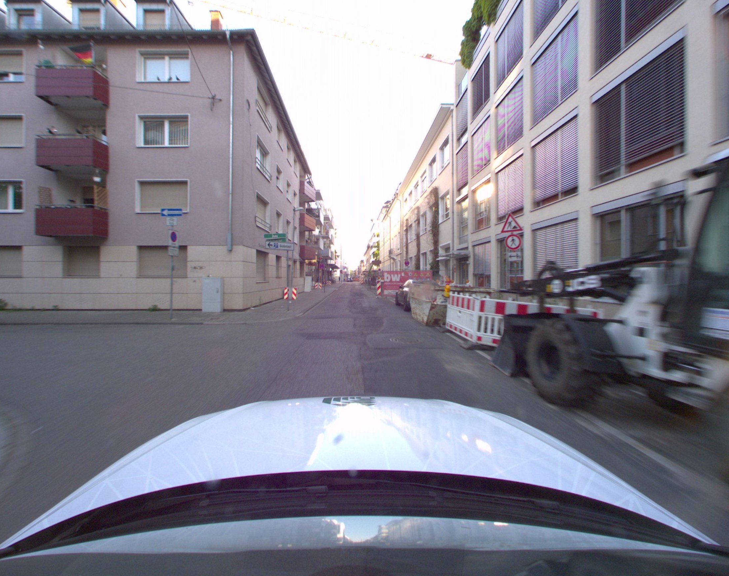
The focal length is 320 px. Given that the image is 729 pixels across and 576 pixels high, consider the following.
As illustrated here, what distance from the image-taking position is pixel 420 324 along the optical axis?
10.4 m

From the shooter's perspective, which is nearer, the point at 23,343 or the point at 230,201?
the point at 23,343

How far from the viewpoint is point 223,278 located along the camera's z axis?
13.1 m

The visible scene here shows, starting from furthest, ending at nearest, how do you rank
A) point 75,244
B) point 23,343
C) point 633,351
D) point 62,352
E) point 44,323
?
point 75,244 → point 44,323 → point 23,343 → point 62,352 → point 633,351

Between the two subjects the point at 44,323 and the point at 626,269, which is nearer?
the point at 626,269

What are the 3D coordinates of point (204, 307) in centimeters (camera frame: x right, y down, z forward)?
(-654, 78, 1282)

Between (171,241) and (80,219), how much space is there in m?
4.59

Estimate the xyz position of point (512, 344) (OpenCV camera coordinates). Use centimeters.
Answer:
(219, 82, 500)

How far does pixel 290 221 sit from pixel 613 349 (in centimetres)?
2215

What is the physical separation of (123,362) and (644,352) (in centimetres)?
760

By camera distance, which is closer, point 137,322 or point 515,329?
point 515,329

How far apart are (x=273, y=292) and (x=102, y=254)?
977 centimetres

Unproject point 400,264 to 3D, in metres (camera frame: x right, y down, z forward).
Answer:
(5.17, -3.56, 48.43)

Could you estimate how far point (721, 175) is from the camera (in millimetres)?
2651

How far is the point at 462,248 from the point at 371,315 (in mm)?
11162

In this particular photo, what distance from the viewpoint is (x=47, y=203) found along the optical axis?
12587 mm

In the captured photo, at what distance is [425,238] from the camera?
31.5 m

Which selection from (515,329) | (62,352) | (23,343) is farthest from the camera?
(23,343)

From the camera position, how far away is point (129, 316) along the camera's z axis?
12.0 metres

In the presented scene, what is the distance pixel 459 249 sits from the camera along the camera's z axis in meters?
21.8

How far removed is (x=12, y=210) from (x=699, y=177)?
2087 centimetres

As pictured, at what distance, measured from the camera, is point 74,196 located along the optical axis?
44.4 ft

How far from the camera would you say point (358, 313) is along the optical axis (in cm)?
1343
